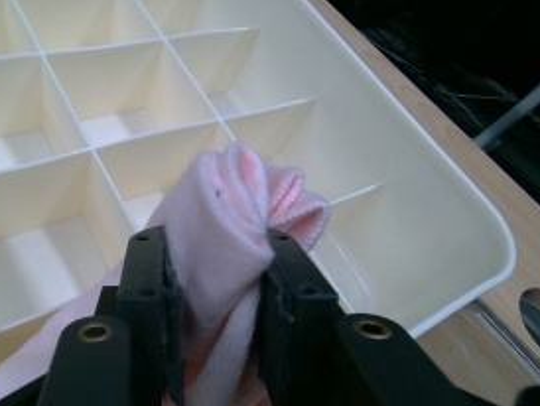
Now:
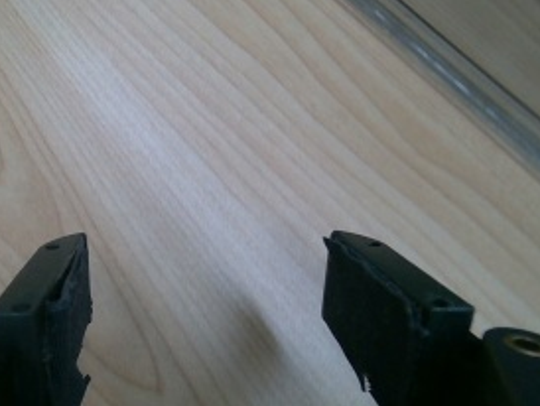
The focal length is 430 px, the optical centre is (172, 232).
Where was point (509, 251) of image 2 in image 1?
out of view
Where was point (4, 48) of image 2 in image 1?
out of view
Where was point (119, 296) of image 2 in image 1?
out of view
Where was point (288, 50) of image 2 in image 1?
out of view
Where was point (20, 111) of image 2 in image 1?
out of view
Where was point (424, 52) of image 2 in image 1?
out of view
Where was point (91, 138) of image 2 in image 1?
out of view
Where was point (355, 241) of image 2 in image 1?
on the gripper
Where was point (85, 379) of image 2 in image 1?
on the gripper
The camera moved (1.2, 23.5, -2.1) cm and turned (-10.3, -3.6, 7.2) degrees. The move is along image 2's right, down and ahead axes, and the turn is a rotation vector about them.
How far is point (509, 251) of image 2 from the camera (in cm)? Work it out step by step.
In image 1: out of view, so can't triangulate
Depth ≈ 14.4 cm
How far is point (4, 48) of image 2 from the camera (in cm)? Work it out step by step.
In image 1: out of view, so can't triangulate
Depth ≈ 14.5 cm
